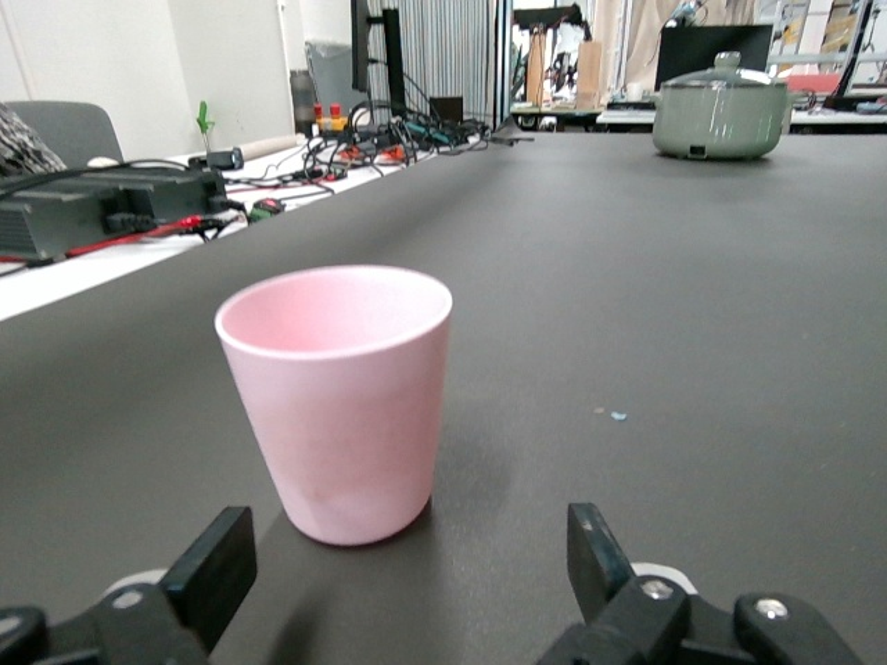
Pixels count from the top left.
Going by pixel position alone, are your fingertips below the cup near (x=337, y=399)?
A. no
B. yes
B. yes
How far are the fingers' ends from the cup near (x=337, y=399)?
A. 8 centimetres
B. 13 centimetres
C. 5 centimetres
C. 5 centimetres
